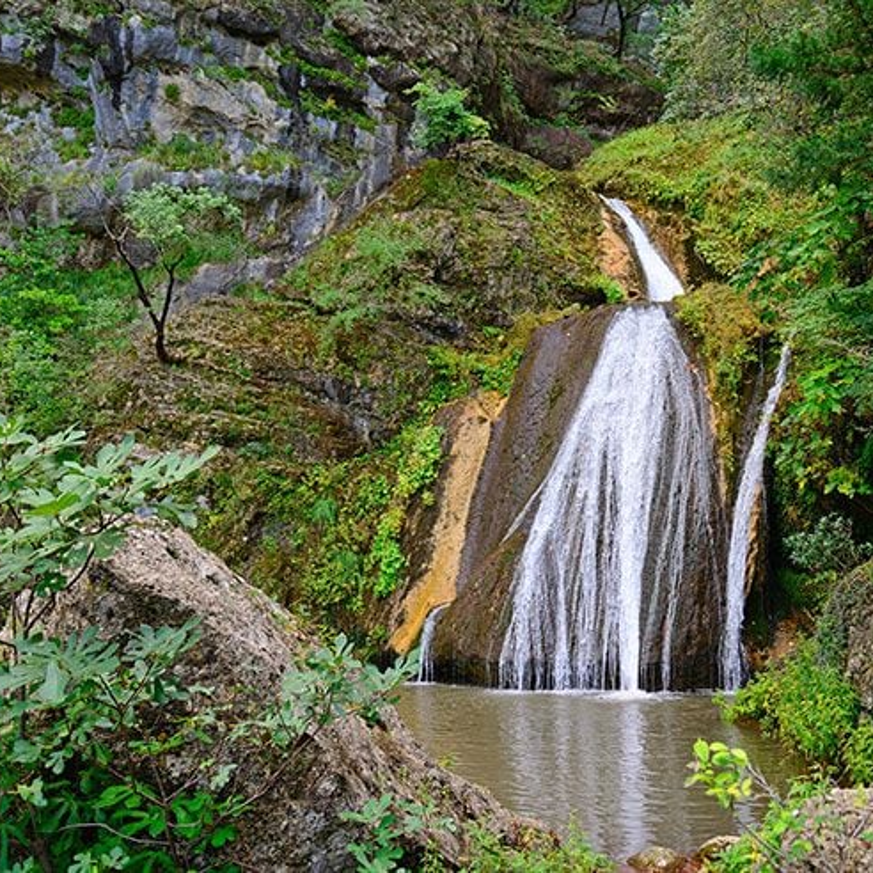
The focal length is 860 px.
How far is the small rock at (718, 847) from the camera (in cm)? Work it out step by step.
Endpoints: (698, 858), (732, 834)
True span ≈ 20.8 cm
Apparent span = √((732 - 698)² + (858 - 834)²) = 42 px
Depth = focal length · true span / apparent span = 860 · 20.8 / 42 = 425.9 cm
